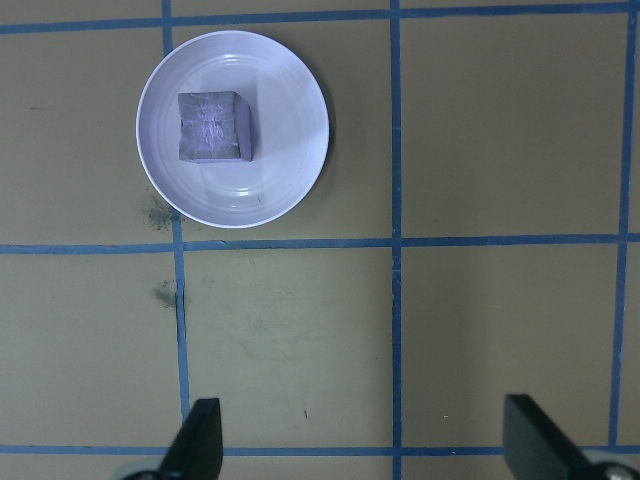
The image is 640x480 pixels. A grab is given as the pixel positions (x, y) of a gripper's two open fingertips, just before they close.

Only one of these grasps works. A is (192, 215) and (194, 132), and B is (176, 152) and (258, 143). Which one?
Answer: B

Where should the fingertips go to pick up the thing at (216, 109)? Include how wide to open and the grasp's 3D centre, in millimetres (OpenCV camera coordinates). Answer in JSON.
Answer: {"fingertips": [[212, 171], [218, 87]], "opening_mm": 83, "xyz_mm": [-111, -108, 464]}

